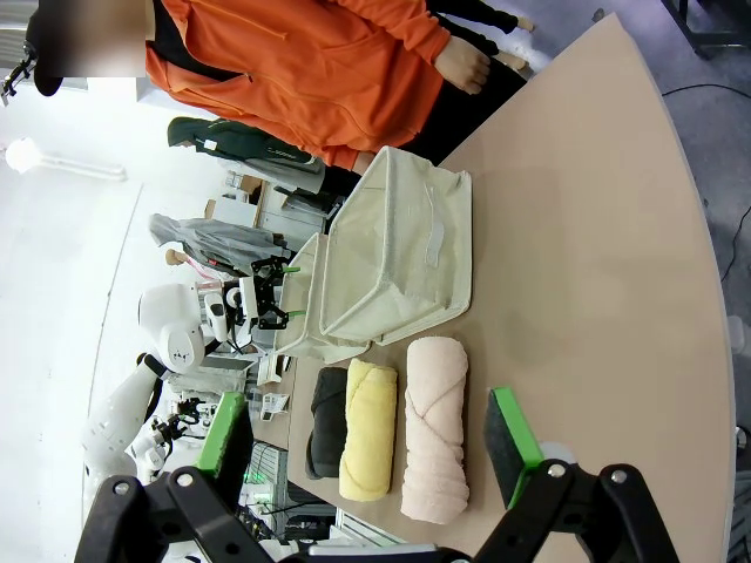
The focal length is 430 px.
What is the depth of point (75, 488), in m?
3.62
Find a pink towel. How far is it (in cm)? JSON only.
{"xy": [434, 428], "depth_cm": 45.8}
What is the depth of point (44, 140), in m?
3.60
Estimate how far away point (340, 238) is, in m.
0.79
